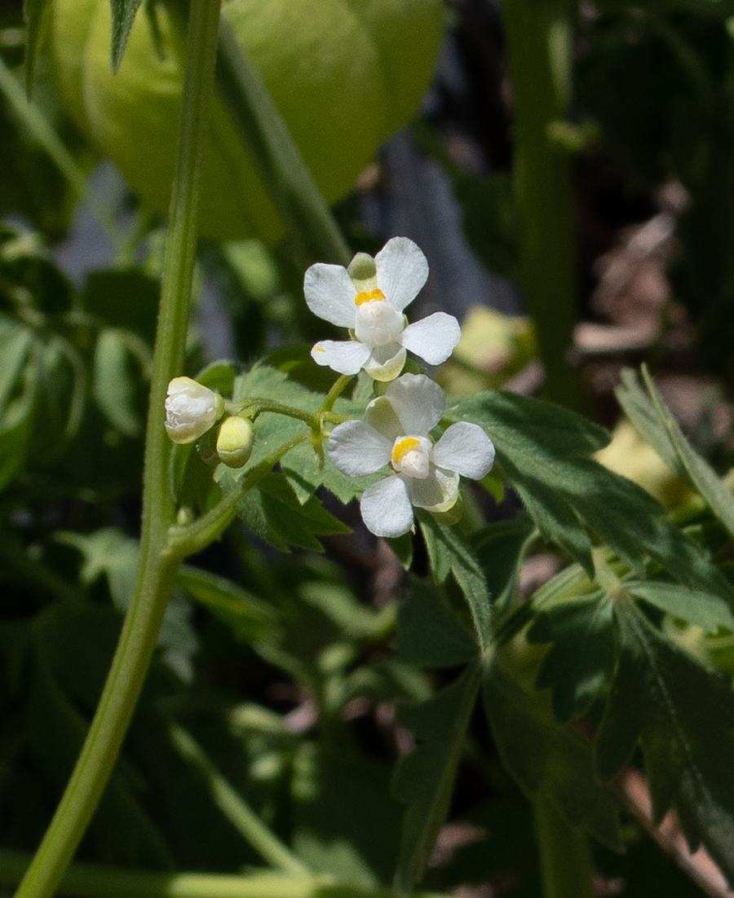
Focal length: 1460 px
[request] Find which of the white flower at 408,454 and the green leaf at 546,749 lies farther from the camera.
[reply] The green leaf
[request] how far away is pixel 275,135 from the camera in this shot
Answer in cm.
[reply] Approximately 12.1 centimeters
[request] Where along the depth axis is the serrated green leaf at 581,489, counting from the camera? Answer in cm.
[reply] Approximately 9.6 centimeters
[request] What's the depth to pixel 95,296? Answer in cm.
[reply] Approximately 16.6 centimeters
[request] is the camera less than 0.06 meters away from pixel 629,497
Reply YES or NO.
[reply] NO
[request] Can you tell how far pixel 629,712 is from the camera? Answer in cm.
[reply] Approximately 10.6 centimeters
